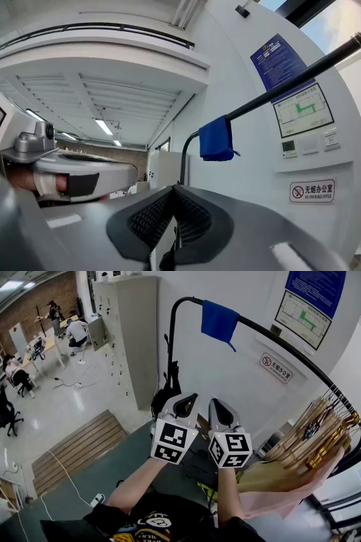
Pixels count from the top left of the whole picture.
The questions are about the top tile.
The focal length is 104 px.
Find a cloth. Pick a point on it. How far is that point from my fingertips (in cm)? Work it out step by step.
Where the fingertips would meet: at (169, 184), depth ≈ 10.7 cm
Cloth: at (215, 139), depth ≈ 34.0 cm
Ahead = object depth − fingertip depth = 34.0 − 10.7 = 23.3 cm
Right of the fingertips ≈ 14.2 cm
Down from the fingertips ≈ -4.0 cm
Straight-line distance = √(ahead² + right² + down²) = √(23.3² + 14.2² + (-4.0)²) = 27.6 cm
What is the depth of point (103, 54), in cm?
83.1
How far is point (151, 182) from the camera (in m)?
1.53
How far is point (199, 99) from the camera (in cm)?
139.4
